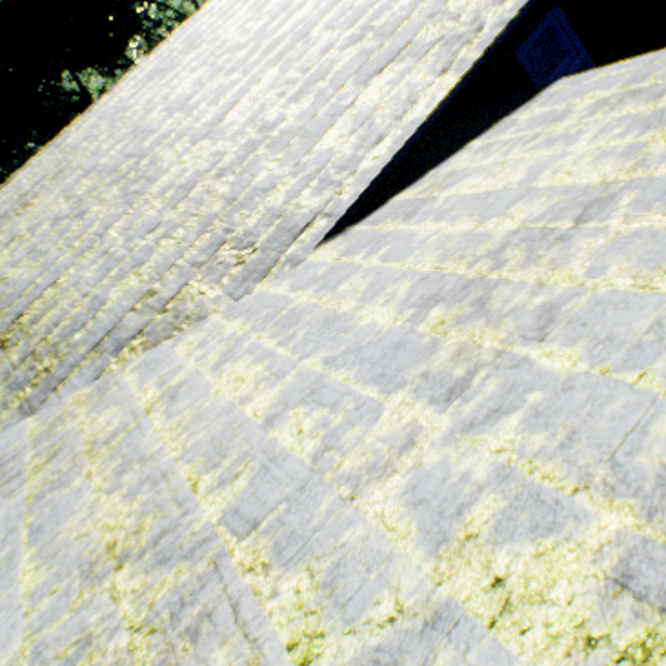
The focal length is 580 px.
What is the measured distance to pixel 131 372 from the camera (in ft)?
14.1

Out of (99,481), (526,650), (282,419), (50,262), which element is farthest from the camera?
(50,262)

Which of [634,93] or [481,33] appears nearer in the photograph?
[634,93]

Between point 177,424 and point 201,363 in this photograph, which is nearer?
point 177,424

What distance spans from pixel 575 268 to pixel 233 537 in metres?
1.57

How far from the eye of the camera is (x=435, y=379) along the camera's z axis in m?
2.14

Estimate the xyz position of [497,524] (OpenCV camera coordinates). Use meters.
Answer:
(0.41, 0.46, 1.51)

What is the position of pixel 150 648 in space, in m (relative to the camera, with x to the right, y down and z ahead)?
(-0.53, 0.90, 1.87)

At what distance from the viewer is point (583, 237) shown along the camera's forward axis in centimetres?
236

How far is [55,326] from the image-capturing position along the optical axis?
551cm

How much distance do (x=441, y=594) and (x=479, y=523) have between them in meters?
0.20

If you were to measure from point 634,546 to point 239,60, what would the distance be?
7717 millimetres

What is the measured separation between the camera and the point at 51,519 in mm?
2991

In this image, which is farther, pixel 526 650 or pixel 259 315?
pixel 259 315

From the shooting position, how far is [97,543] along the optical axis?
256cm

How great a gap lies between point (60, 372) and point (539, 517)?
447cm

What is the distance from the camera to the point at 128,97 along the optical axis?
9.05 metres

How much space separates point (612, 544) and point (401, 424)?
0.83m

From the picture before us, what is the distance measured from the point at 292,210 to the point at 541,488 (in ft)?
11.6

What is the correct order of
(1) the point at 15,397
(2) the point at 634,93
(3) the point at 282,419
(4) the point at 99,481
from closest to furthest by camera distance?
1. (3) the point at 282,419
2. (4) the point at 99,481
3. (2) the point at 634,93
4. (1) the point at 15,397

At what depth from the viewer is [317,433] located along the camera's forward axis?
2.29 meters

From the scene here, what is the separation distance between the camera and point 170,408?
332 centimetres

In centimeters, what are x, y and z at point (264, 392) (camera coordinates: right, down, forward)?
(-32, 26, 283)
